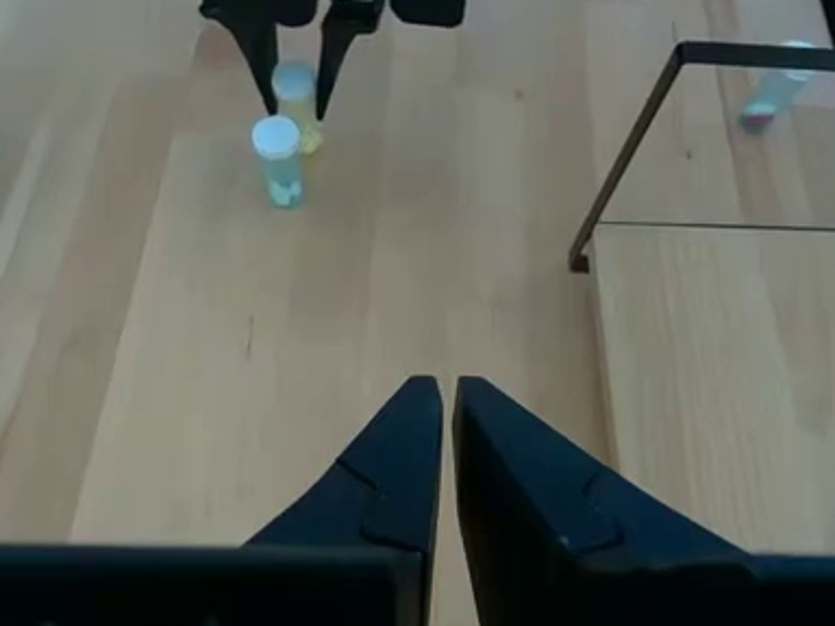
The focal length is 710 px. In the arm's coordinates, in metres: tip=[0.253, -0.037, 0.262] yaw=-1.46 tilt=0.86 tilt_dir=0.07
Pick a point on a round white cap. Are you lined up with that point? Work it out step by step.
Round white cap: pixel (277, 131)
Where the gripper would land if lowered straight down: (382, 599)
Offset right in the picture ≈ -0.062 m
Offset up in the picture ≈ 0.238 m
Picture right, in the arm's axes = (cos(yaw), sin(yaw)) = (cos(-1.46), sin(-1.46)) = (0.111, -0.994)
Picture up, in the arm's axes = (-sin(yaw), cos(yaw)) = (0.994, 0.111)
Move = offset right × picture right + offset up × picture up = -0.062 × (0.111, -0.994) + 0.238 × (0.994, 0.111) = (0.230, 0.088) m
Goal = tip + move = (0.253, -0.037) + (0.230, 0.088) = (0.483, 0.051) m
Distance to move = √(0.230² + 0.088²) = 0.246 m
Lined up (within 0.02 m)? 0.246 ≥ 0.02, so no
